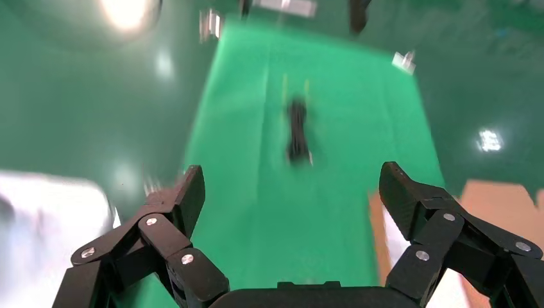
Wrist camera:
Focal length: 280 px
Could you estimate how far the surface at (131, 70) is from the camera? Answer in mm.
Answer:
681 mm
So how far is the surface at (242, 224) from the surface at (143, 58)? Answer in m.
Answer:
0.512 m
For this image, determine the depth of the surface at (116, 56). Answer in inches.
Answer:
27.5 in
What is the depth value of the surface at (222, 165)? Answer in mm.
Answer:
565 mm
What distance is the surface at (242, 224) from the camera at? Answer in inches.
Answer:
20.0 in
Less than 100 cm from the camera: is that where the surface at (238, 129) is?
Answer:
Yes
